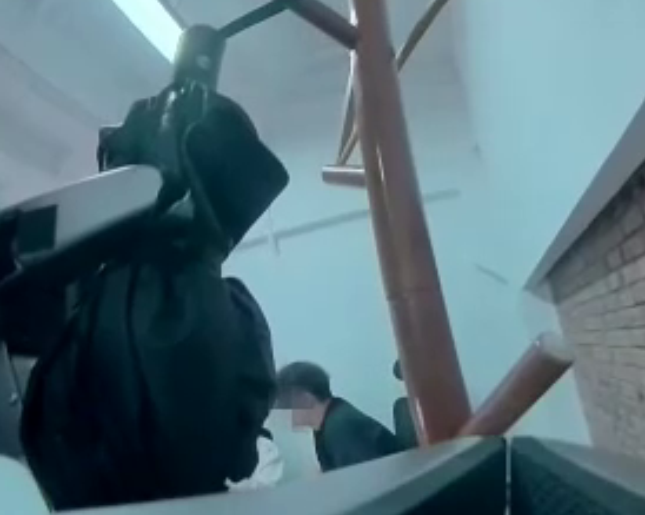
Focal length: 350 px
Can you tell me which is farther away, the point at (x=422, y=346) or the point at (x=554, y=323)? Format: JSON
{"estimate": "point at (x=554, y=323)"}
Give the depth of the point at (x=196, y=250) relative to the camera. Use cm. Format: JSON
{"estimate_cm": 16.3}
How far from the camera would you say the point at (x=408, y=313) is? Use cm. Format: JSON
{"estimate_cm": 19.2}
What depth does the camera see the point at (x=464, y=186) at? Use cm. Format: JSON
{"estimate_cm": 205.4}
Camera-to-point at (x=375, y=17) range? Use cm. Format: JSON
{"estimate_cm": 25.1}
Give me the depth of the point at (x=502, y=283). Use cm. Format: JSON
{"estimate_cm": 181.5}
